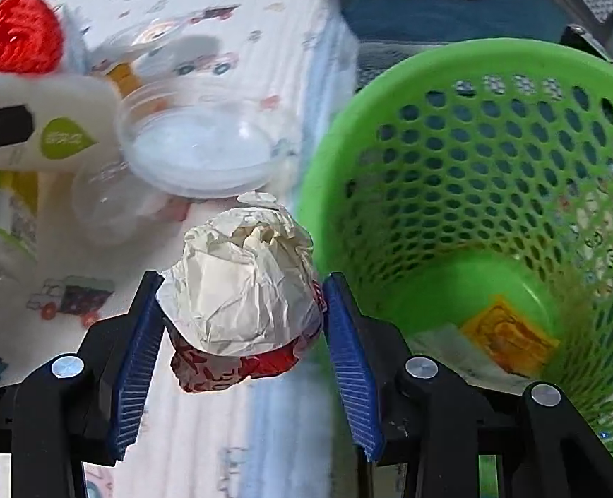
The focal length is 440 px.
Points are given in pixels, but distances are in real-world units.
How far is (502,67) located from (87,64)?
33.6 cm

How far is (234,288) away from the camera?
98 mm

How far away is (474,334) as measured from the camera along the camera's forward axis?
37.8 cm

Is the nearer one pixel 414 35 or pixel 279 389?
pixel 279 389

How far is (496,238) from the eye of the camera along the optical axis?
1.313ft

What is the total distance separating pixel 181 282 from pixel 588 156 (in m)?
0.309

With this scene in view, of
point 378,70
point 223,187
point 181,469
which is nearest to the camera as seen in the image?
point 181,469

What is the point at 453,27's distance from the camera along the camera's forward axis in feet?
2.569

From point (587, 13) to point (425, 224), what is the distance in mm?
694

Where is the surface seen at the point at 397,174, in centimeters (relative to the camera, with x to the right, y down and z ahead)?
(6.2, -4.9, 29.0)

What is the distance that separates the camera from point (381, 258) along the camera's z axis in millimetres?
340

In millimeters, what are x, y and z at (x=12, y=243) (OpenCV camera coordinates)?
(-151, 3, 190)

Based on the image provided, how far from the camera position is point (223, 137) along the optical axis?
252mm

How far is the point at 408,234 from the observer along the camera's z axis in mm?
367

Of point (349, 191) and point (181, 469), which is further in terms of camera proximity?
point (349, 191)

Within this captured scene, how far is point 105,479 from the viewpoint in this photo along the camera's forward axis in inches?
6.16

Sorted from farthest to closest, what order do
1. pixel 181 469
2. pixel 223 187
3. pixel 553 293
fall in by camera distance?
1. pixel 553 293
2. pixel 223 187
3. pixel 181 469

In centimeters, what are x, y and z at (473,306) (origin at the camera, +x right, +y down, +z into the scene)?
(16.6, 6.1, 41.1)

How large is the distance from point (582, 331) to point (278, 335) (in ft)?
1.149

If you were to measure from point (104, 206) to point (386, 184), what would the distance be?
181 mm

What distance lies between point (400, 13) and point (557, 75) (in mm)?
703

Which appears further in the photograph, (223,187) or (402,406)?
(223,187)

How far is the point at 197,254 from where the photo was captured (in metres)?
0.103
